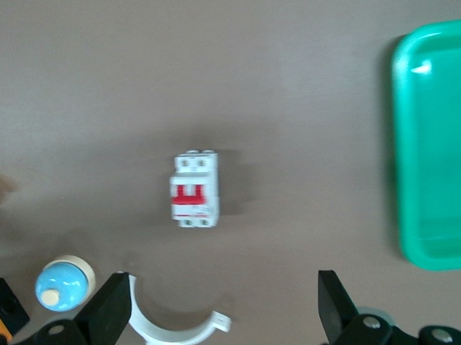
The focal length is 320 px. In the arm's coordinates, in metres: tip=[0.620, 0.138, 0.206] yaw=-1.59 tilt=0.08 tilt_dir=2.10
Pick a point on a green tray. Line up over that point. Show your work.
Green tray: pixel (449, 71)
Going straight down, the gripper lands at: (246, 183)
Gap right in the image: about 0.223 m
Gap up in the image: about 0.124 m
Image right, in the arm's axes = (cos(yaw), sin(yaw)) = (cos(-1.59), sin(-1.59)) = (-0.019, -1.000)
Image up, in the arm's axes = (-sin(yaw), cos(yaw)) = (1.000, -0.019)
Move = gap right * image right + gap up * image up = 0.223 * (-0.019, -1.000) + 0.124 * (1.000, -0.019) = (0.120, -0.225) m
Target = tip + move = (0.620, 0.138) + (0.120, -0.225) = (0.740, -0.087) m
Distance to move = sqrt(0.120^2 + (-0.225)^2) = 0.255 m
Lined up already (within 0.02 m)? 0.255 >= 0.02, so no
